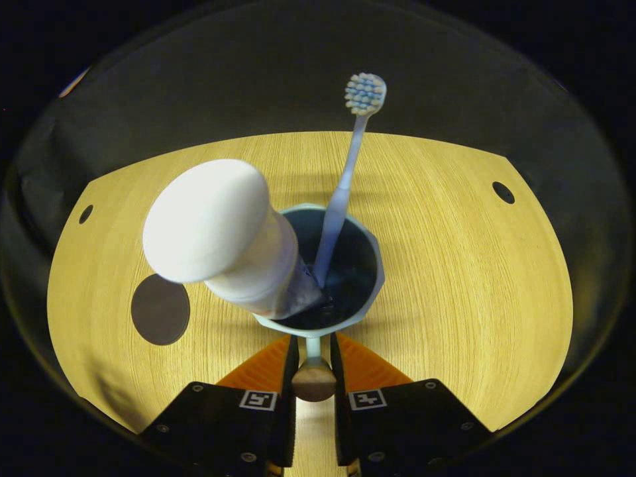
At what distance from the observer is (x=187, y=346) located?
13.9cm

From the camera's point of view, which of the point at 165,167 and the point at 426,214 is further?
the point at 165,167

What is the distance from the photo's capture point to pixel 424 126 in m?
0.28

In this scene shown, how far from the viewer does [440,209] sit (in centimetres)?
22.5

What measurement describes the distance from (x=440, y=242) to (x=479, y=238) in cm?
6.5

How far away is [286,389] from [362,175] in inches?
10.10

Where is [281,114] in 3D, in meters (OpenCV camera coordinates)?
(-0.053, -0.215, 0.269)

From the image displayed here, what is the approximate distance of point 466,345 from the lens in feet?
0.46

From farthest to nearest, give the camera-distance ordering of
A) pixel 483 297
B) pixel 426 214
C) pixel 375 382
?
pixel 426 214
pixel 483 297
pixel 375 382

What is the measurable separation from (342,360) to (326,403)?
2.63 inches

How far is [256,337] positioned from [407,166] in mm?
296

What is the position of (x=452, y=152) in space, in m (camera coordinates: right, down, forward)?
(0.243, -0.176, 0.296)

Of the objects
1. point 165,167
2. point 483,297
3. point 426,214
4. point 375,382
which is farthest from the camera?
point 165,167

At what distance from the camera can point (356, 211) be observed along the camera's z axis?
0.22 metres

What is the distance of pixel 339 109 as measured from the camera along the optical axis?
262 millimetres

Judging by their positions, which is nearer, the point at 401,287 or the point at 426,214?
the point at 401,287

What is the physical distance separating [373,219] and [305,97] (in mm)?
220

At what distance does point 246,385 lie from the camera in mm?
77

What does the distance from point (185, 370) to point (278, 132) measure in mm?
384

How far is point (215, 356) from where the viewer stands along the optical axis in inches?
5.41

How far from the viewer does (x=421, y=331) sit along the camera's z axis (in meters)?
0.15

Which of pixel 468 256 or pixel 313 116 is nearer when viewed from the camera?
pixel 468 256

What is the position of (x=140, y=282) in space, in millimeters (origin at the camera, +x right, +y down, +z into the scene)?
(-195, 53, 167)
